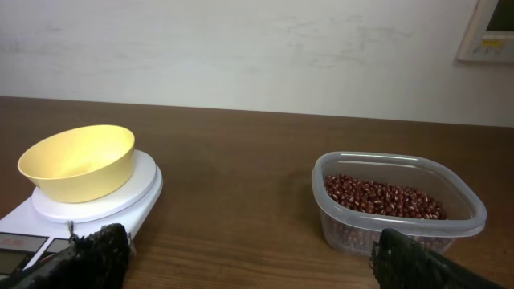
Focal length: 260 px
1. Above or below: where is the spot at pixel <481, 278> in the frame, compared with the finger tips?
Below.
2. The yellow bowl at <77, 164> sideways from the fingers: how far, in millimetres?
Left by 241 millimetres.
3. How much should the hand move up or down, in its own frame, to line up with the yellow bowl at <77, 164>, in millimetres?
Down by 100 millimetres.
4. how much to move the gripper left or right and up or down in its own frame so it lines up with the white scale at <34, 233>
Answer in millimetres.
Left by 237 millimetres; down by 131 millimetres.
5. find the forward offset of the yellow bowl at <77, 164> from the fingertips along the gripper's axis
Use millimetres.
About 233 millimetres.
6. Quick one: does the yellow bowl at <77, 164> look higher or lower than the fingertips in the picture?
Higher.
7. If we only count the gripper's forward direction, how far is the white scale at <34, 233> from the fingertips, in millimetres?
About 139 millimetres.
